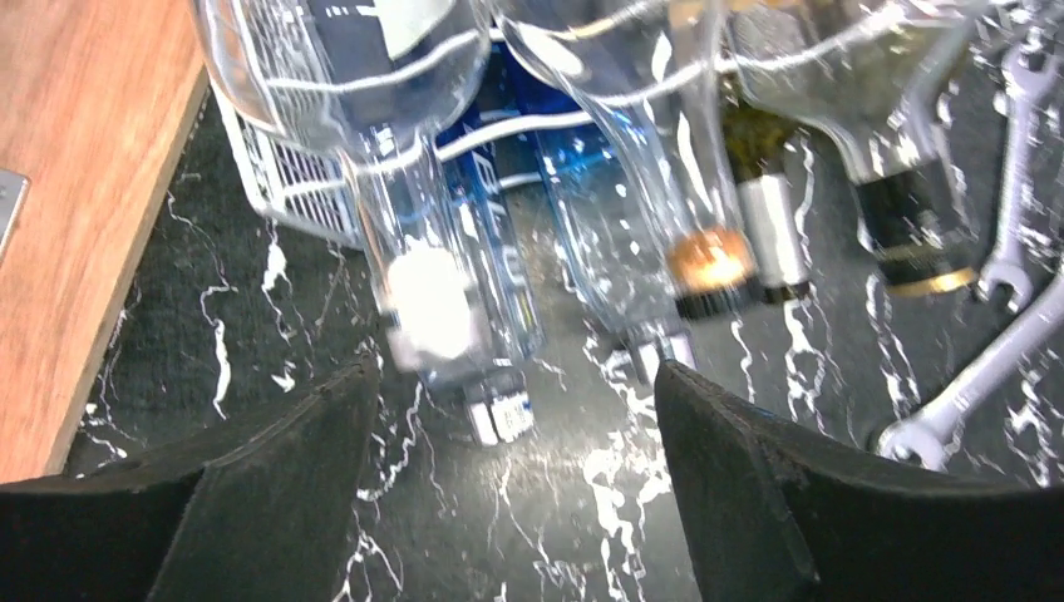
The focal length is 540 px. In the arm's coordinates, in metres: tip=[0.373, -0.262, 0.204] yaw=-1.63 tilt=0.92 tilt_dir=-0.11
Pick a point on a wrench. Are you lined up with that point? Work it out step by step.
Wrench: at (1029, 84)
Going straight down, the gripper lands at: (502, 354)
Offset right in the image ≈ 0.344 m
Offset up in the image ≈ 0.170 m
Image right, in the arm's axes = (cos(yaw), sin(yaw)) = (cos(-1.63), sin(-1.63)) = (-0.059, -0.998)
Image up, in the arm's axes = (-sin(yaw), cos(yaw)) = (0.998, -0.059)
Move = offset right · image right + offset up · image up = 0.344 · (-0.059, -0.998) + 0.170 · (0.998, -0.059) = (0.149, -0.353) m
Target = tip + move = (0.373, -0.262) + (0.149, -0.353) = (0.522, -0.615) m
Distance to move = √(0.149² + (-0.353)²) = 0.383 m
Lined up (within 0.02 m)? 0.383 ≥ 0.02, so no
